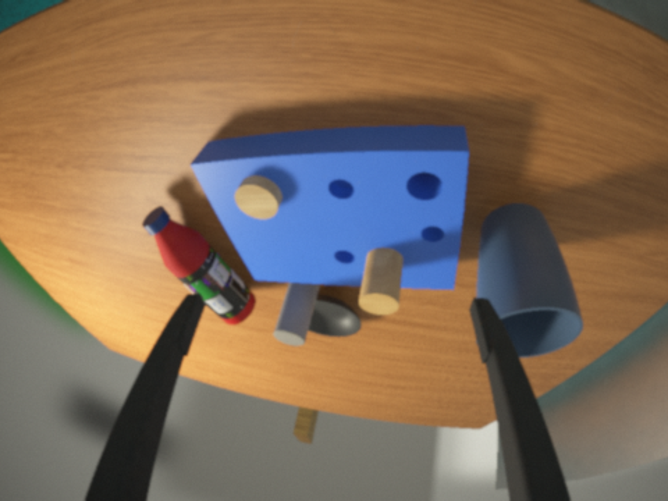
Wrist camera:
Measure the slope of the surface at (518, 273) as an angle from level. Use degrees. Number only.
86
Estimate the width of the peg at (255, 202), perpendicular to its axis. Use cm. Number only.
4
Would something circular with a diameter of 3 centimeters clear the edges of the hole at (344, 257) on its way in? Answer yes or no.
no
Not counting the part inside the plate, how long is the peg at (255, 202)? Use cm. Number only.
1
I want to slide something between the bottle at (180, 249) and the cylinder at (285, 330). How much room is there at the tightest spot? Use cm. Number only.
7
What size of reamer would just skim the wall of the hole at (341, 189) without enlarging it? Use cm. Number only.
2
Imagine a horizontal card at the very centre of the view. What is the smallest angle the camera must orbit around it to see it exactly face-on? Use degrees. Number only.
52
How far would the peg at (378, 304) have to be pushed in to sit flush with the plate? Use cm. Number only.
5
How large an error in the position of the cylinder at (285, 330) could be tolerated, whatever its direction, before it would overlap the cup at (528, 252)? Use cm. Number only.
17
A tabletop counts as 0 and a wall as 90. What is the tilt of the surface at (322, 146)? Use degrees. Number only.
88
